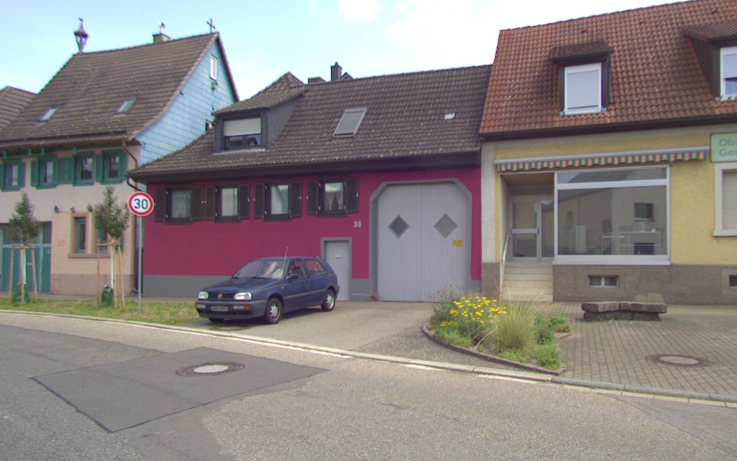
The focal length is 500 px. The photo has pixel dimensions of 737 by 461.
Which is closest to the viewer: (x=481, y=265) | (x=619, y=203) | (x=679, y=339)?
(x=679, y=339)

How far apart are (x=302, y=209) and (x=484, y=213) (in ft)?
20.0

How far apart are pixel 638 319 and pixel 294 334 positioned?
276 inches

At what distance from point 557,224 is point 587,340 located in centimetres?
838

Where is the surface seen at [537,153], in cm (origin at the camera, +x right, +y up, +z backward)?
(486, 215, -1409)

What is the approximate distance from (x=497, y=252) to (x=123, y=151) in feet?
48.8

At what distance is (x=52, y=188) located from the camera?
71.4 ft

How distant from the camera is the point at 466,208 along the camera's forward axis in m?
15.1

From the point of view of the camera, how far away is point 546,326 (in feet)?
25.0

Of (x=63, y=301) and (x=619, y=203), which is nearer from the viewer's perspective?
(x=619, y=203)

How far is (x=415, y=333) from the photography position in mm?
9133

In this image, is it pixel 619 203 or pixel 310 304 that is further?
pixel 619 203

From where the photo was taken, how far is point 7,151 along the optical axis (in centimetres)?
2143

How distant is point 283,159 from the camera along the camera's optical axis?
55.3ft

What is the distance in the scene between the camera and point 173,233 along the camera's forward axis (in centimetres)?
1895

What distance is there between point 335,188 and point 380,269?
9.99 feet

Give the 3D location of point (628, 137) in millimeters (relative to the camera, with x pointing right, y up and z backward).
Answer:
(7041, 2433, -13164)

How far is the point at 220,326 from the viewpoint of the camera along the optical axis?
1079cm

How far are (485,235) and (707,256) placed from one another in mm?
5768

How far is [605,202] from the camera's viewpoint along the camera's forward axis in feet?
55.8

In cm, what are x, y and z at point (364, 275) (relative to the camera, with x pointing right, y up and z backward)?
(-10, -139, -1588)

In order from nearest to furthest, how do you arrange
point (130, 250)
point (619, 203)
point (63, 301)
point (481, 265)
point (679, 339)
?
point (679, 339) → point (481, 265) → point (619, 203) → point (63, 301) → point (130, 250)
